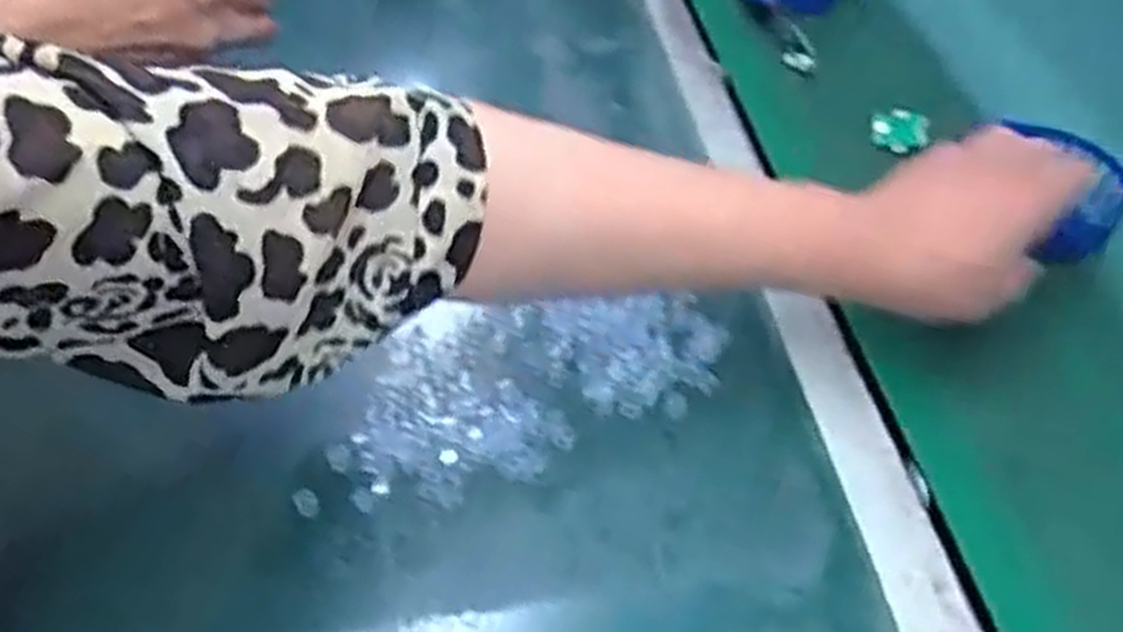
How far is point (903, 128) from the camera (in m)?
0.629
